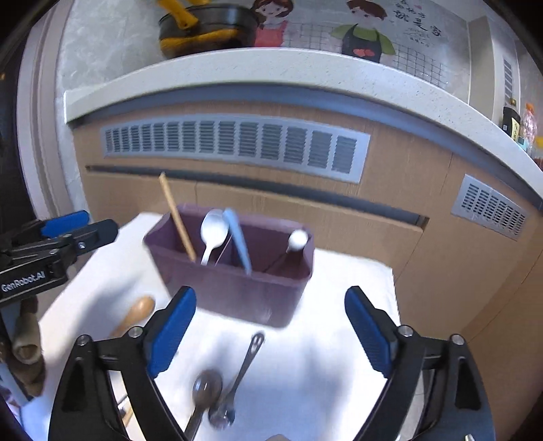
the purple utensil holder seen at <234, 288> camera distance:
20 cm
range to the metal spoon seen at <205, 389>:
16 cm
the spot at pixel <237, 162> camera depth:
33 cm
